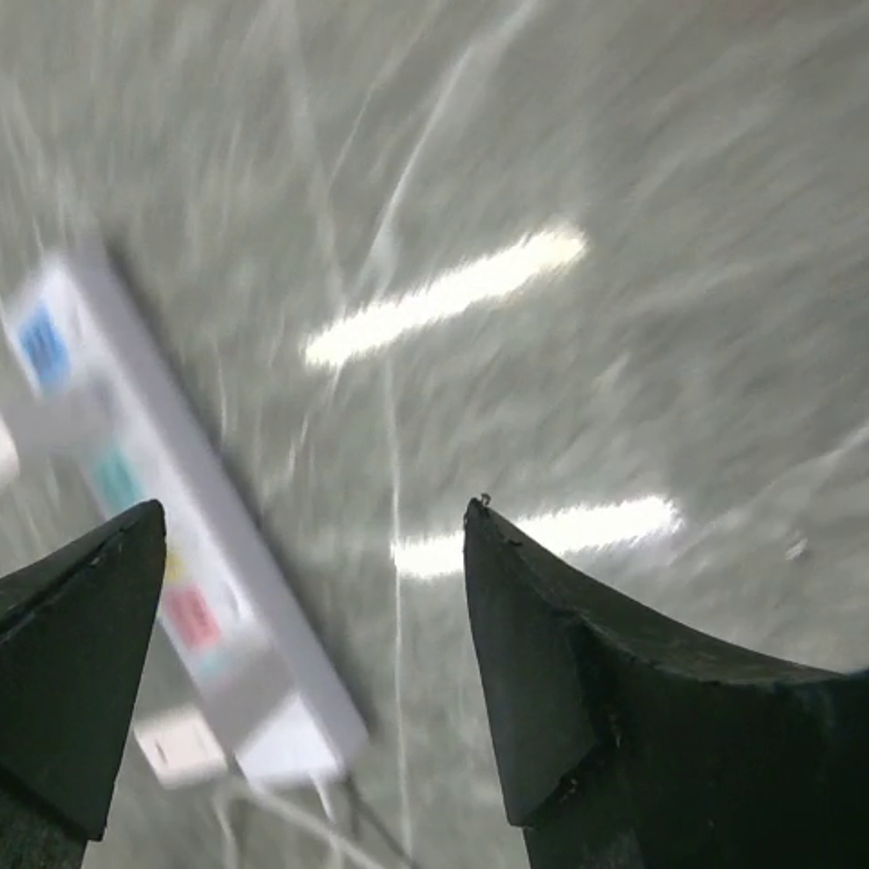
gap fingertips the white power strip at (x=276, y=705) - 246mm
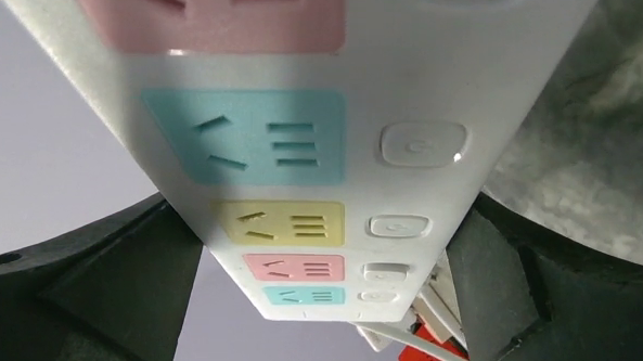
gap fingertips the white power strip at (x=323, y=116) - 81mm
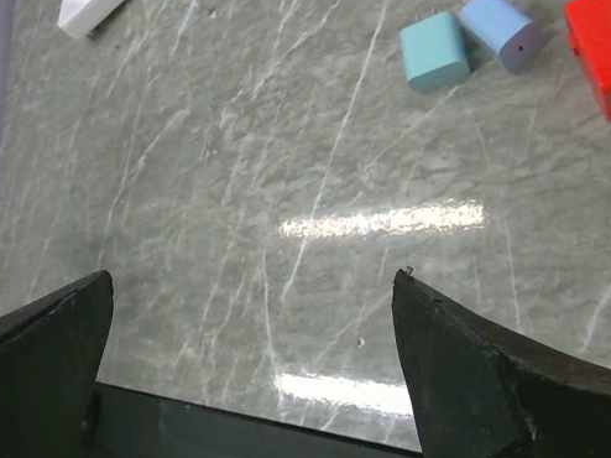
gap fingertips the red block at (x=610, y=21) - 248mm
